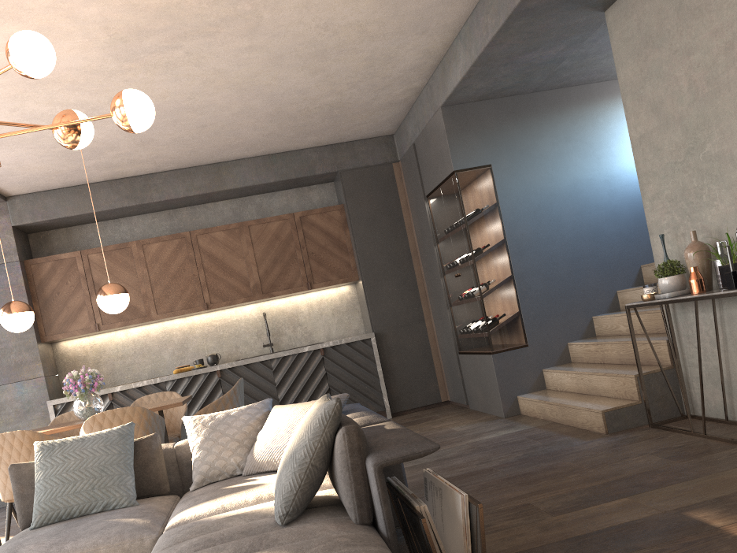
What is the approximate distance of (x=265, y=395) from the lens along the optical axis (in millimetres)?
7254

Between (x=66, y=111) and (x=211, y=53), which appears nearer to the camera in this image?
(x=66, y=111)

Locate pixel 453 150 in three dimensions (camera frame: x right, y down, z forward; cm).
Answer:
(73, -108, 614)

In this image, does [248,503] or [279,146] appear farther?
[279,146]

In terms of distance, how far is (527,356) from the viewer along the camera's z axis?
606cm

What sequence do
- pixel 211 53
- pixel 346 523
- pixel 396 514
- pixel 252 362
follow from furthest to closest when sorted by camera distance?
1. pixel 252 362
2. pixel 211 53
3. pixel 396 514
4. pixel 346 523

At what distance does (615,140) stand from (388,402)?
3.43 meters

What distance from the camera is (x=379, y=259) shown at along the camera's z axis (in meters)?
7.67

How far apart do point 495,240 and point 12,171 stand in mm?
4386

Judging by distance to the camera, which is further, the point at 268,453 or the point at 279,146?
the point at 279,146

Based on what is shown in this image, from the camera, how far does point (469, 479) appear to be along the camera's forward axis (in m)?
4.07

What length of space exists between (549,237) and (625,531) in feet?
12.4

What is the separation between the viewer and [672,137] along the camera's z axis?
4.32 meters

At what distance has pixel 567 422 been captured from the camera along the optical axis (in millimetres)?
5078

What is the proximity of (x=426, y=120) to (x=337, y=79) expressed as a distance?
1119 millimetres

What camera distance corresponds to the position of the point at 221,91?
560 centimetres

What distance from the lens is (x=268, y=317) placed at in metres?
7.91

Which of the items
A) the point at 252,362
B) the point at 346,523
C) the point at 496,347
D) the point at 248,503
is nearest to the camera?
the point at 346,523

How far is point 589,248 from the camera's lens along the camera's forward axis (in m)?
6.25

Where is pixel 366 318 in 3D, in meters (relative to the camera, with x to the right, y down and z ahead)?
(-0.02, 0.48, 7.80)

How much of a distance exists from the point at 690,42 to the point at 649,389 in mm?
2144

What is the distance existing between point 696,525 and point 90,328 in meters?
6.26

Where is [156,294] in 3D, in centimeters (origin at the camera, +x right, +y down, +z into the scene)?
(-225, 19, 741)
